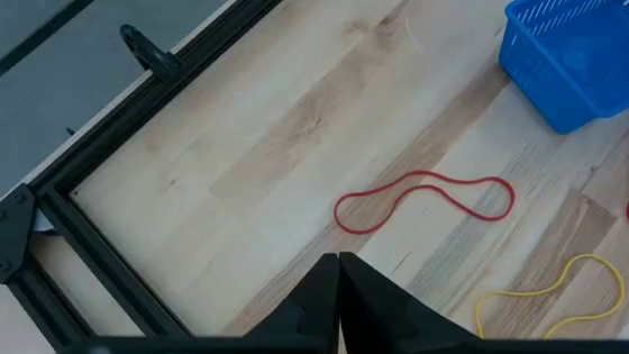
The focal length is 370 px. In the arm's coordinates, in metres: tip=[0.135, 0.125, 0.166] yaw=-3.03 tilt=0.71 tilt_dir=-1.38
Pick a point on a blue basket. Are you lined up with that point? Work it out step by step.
Blue basket: pixel (581, 52)
Where the gripper would land, going straight down: (337, 314)
Gap right in the picture ≈ 0.224 m
Gap up in the picture ≈ 0.223 m
Picture right, in the arm's axes = (cos(yaw), sin(yaw)) = (cos(-3.03), sin(-3.03)) = (-0.994, -0.111)
Picture up, in the arm's axes = (-sin(yaw), cos(yaw)) = (0.111, -0.994)
Move = gap right × picture right + gap up × picture up = 0.224 × (-0.994, -0.111) + 0.223 × (0.111, -0.994) = (-0.198, -0.247) m
Target = tip + move = (0.135, 0.125) + (-0.198, -0.247) = (-0.063, -0.122) m
Length of the move = √((-0.198)² + (-0.247)²) = 0.317 m
Lined up (within 0.02 m)? 0.317 ≥ 0.02, so no
